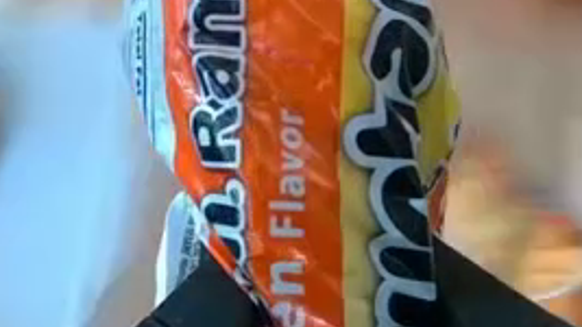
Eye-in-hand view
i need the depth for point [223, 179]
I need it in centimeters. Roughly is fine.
~8 centimeters.
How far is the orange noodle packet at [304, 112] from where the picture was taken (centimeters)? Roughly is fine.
~8 centimeters.
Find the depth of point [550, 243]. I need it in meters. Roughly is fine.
~0.27 meters.
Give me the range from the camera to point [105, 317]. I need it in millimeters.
~311 millimeters.
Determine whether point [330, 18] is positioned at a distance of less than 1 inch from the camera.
Nope.
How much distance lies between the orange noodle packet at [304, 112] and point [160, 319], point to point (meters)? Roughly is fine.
~0.03 meters.
